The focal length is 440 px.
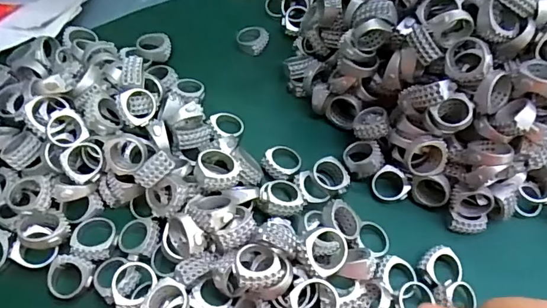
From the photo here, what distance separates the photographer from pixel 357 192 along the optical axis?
0.279m

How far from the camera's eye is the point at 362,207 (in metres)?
0.278

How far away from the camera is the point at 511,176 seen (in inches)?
10.21

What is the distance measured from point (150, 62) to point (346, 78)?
13.9cm

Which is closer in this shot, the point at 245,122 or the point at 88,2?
the point at 245,122

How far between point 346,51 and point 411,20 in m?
0.042

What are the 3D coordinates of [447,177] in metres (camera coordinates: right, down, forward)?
(0.105, 0.014, 0.263)

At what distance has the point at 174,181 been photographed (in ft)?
0.806

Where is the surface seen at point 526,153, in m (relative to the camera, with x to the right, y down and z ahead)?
(0.143, -0.001, 0.248)

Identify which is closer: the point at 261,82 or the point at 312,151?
the point at 312,151

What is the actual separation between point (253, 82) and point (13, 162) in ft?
0.527

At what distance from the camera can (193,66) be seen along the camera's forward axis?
318 mm

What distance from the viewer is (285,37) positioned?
1.119 ft

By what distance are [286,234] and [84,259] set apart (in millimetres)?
110

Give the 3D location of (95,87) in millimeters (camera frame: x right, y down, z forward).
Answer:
(-108, -40, 266)

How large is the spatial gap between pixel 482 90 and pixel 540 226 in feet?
0.334

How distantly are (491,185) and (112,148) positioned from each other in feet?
0.729

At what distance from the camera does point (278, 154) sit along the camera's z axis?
0.929 ft

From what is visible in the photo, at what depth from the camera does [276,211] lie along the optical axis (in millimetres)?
248

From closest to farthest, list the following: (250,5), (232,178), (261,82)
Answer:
(232,178)
(261,82)
(250,5)

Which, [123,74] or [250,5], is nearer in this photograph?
[123,74]

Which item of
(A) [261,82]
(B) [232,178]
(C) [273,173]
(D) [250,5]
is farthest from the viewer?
(D) [250,5]

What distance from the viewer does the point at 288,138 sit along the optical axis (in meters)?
0.295
